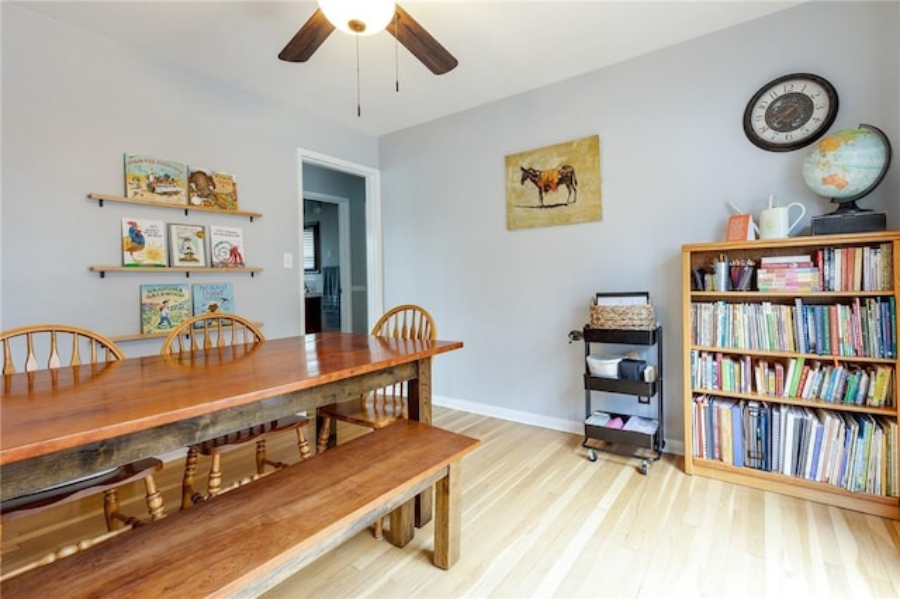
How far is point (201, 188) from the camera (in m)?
2.607
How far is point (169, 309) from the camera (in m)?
2.453
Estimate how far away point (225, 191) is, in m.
2.723
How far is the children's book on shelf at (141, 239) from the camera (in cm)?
237.9
